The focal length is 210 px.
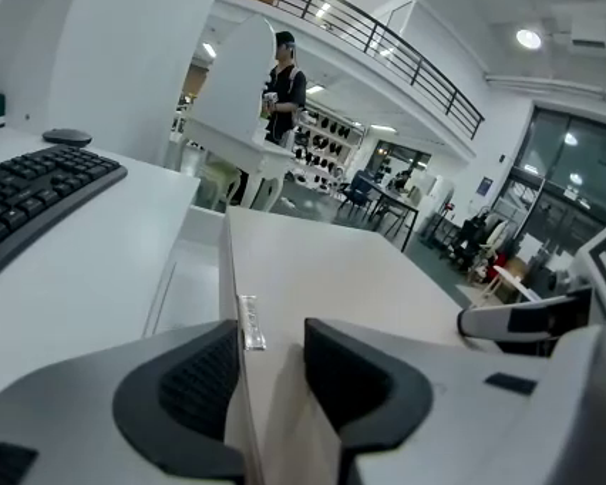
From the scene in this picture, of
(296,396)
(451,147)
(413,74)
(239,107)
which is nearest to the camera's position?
(296,396)

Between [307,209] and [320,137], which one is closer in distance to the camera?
[307,209]

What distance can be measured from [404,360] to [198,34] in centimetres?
231.2

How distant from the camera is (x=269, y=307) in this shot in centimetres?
13.0

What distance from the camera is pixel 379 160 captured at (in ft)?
17.460

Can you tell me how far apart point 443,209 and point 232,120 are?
5514 mm

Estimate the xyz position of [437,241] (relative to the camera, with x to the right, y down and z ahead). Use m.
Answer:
(3.360, 0.027, 5.088)

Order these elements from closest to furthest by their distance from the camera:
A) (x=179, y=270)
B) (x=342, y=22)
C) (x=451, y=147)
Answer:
(x=179, y=270), (x=342, y=22), (x=451, y=147)

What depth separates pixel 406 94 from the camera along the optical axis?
367.7cm

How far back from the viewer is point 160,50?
0.695 m

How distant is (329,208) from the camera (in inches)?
148.58

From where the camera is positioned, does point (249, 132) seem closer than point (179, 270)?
No

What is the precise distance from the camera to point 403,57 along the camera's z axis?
132.30 inches

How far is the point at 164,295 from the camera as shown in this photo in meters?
0.296

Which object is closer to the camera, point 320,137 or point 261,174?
point 261,174

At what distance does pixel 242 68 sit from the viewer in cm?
111.6

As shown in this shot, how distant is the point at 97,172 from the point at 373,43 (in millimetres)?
5055

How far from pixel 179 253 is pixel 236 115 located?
1238mm

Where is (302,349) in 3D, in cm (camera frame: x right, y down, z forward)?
(0.1, 6.2, 12.0)

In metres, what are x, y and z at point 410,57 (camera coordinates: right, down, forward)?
(2.374, -3.670, 3.333)

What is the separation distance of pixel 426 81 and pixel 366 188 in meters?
2.862

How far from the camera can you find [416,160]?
5.130 metres

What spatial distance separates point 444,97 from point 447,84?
1.020 ft
